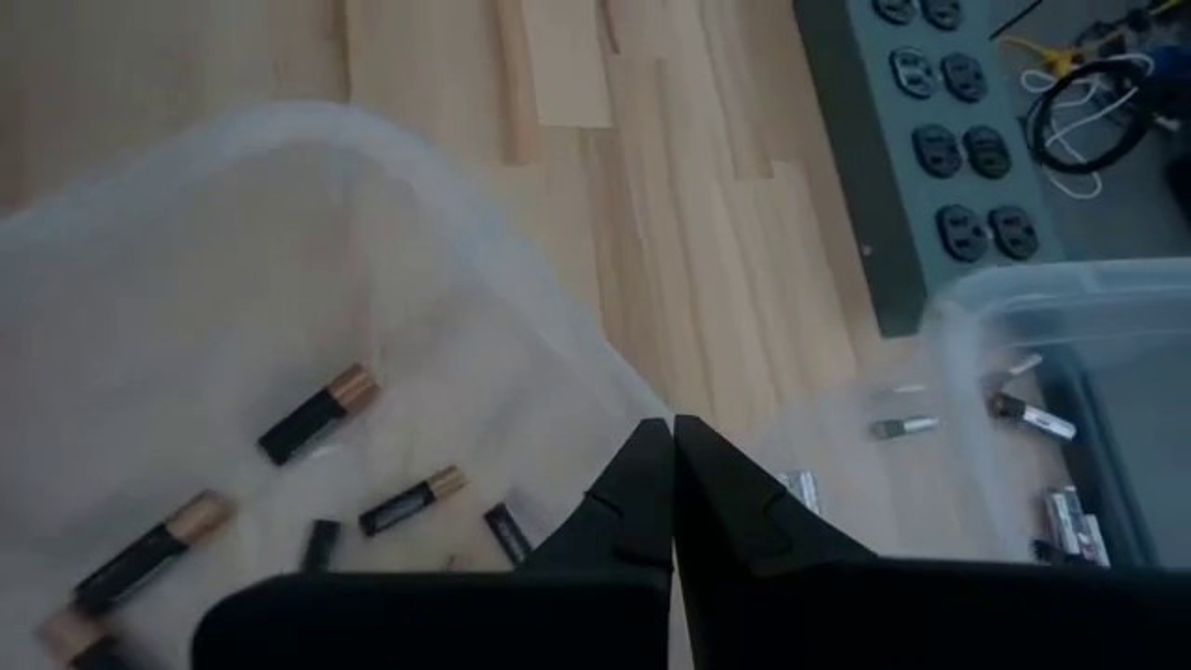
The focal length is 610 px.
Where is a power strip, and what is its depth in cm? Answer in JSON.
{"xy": [950, 214], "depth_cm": 32.4}
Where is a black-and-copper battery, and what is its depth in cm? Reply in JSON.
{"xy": [345, 397], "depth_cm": 25.2}
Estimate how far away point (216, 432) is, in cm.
23.6
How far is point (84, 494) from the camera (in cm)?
21.8
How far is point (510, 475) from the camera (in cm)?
26.3
